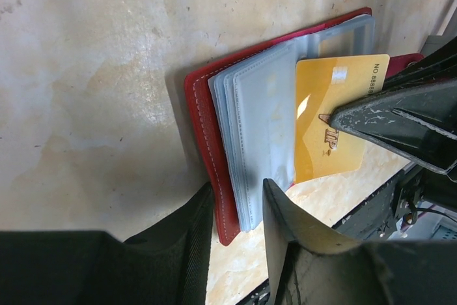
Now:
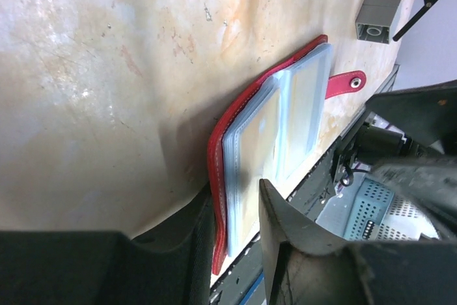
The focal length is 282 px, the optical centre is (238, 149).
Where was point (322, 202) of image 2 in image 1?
[381, 235]
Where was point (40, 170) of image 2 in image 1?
[161, 143]
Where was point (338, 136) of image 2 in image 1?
[401, 169]
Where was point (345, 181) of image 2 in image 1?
[410, 221]
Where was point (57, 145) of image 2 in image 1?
[172, 129]
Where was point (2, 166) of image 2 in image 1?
[144, 136]
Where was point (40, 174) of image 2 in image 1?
[160, 146]
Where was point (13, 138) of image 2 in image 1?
[152, 120]
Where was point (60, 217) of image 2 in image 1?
[166, 179]
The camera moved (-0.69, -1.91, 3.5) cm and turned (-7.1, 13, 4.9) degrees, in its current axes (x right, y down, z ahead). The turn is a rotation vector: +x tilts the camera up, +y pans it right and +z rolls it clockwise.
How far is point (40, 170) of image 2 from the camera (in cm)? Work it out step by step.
Same point in image 1: (161, 143)
Lens distortion: small
Corrected for the turn = (161, 143) rotated by (7.1, -13, -4.9) degrees = (83, 116)
Parallax in y = 116 − 170 = -54 px
Pixels from centre = 116 − 149 = -33 px
Depth = (focal length × move down − pixels from centre × move ahead) ÷ parallax = (282 × (-1.91) − (-33) × 3.5) ÷ (-54) = (-538.62 − (-115.5)) ÷ (-54) = -423.12 ÷ (-54) = 7.8 cm
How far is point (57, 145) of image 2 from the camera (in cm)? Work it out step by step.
Same point in image 1: (172, 129)
Lens distortion: small
Corrected for the turn = (172, 129) rotated by (7.1, -13, -4.9) degrees = (94, 99)
Parallax in y = 99 − 145 = -46 px
Pixels from centre = 99 − 149 = -50 px
Depth = (focal length × move down − pixels from centre × move ahead) ÷ parallax = (282 × (-1.91) − (-50) × 3.5) ÷ (-46) = (-538.62 − (-175)) ÷ (-46) = -363.62 ÷ (-46) = 7.9 cm
